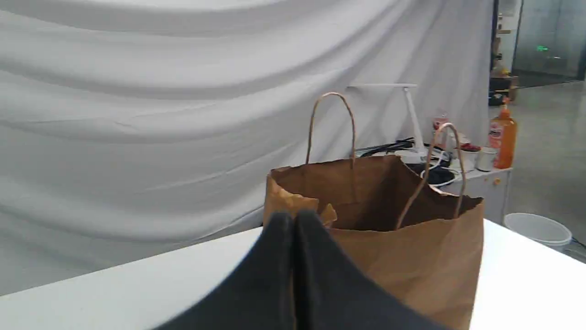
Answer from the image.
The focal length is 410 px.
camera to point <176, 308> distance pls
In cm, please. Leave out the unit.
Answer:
67
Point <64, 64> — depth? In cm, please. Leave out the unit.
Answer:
109
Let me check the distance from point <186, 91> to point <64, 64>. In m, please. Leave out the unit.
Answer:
0.33
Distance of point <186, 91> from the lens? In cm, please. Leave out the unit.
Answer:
126
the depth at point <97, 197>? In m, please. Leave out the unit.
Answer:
1.25
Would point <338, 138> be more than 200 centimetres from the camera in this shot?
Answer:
No.
